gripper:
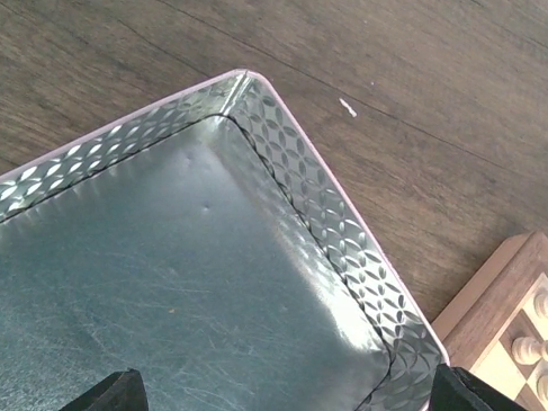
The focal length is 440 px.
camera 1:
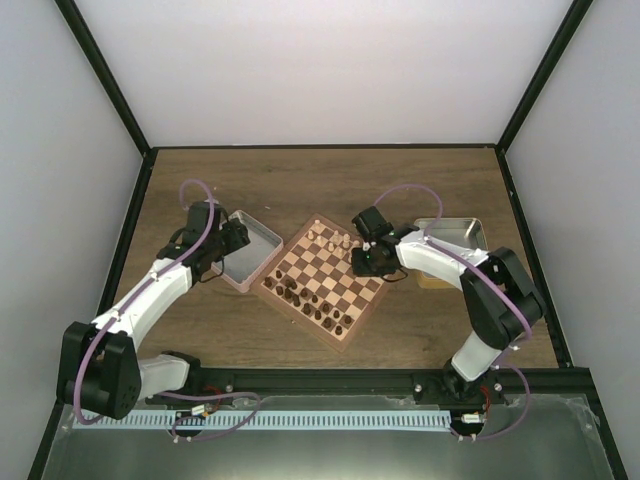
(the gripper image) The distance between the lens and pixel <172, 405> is 193 mm.
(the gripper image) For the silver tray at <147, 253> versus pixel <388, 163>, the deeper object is pixel <388, 163>.
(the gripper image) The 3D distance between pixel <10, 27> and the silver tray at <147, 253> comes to 124 mm.
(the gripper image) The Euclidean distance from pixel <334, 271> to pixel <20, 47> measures 190 mm.
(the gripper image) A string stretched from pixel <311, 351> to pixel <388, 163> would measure 128 mm.
